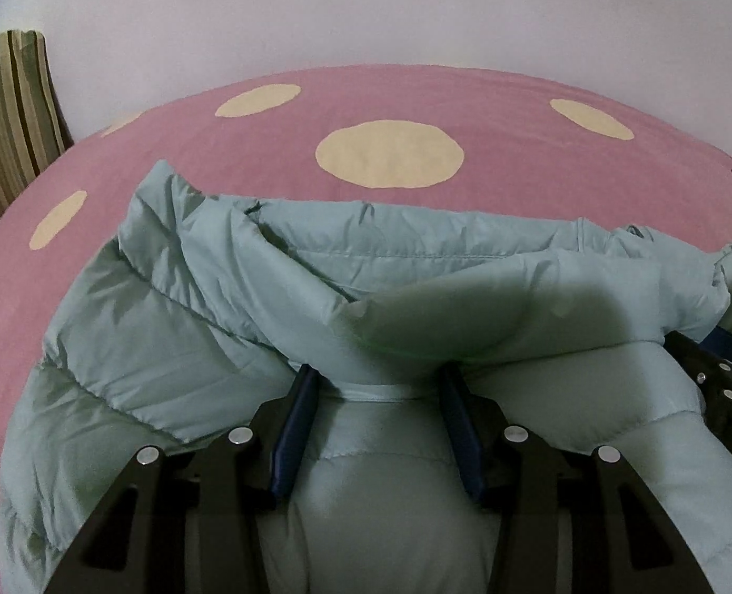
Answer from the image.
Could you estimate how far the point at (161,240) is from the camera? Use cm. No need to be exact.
13 cm

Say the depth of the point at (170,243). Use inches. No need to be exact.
5 in

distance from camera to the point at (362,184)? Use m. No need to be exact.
0.18 m

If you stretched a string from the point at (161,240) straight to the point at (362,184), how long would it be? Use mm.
116 mm

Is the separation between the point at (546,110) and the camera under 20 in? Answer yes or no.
yes

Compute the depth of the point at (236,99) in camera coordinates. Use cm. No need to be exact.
33 cm

